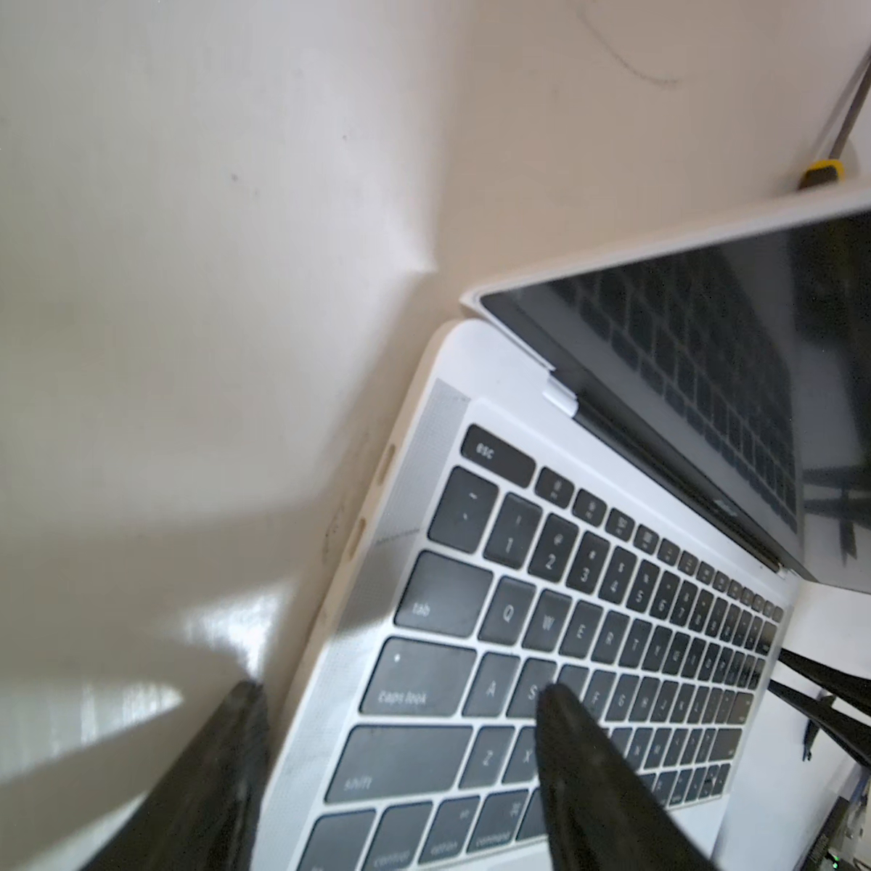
fingertips—the screwdriver at (863, 99) distance? Answer in a sentence. Answer: Distance from the claw tips to the screwdriver at (863, 99) is estimated at 33.1 cm.
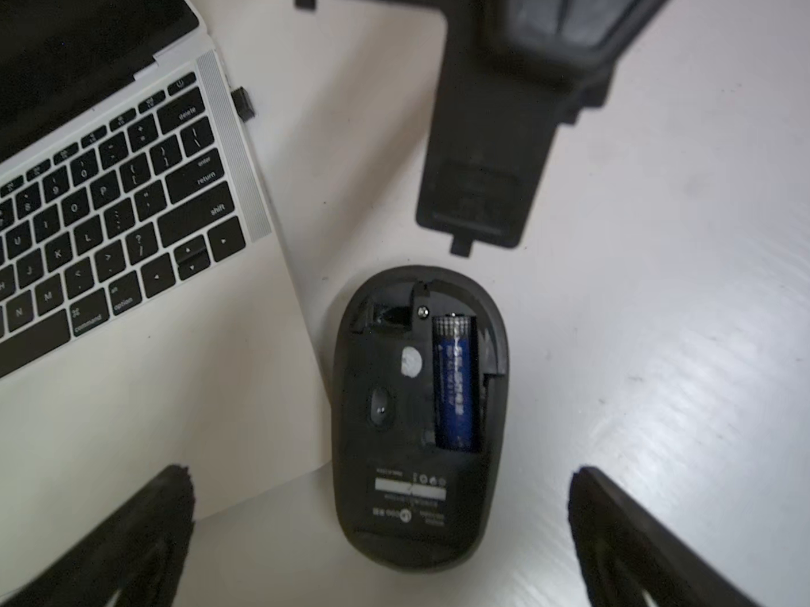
fingertips—the blue battery at (456, 379) distance? Answer in a sentence. Answer: Distance from the claw tips to the blue battery at (456, 379) is estimated at 4.5 cm.
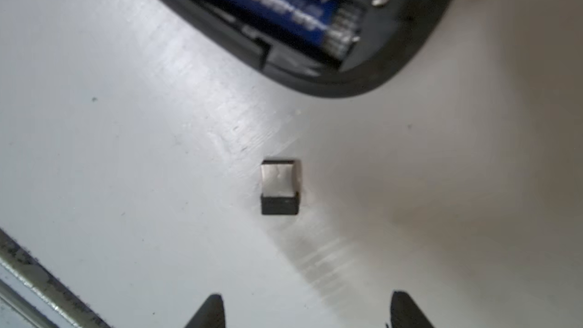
fingertips—the wireless mouse receiver at (281, 186) distance? Answer in a sentence. Answer: Distance from the claw tips to the wireless mouse receiver at (281, 186) is estimated at 4.0 cm.
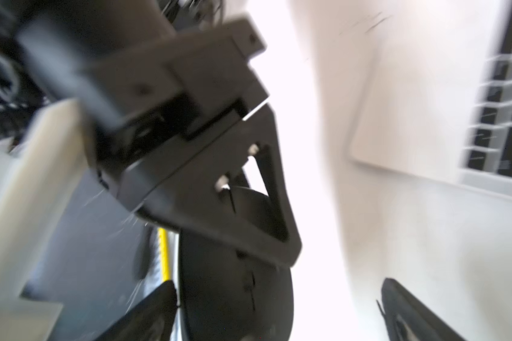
fingertips—the mouse at (232, 299) distance? Answer in a sentence. Answer: Distance from the claw tips to the mouse at (232, 299) is estimated at 2.1 cm.
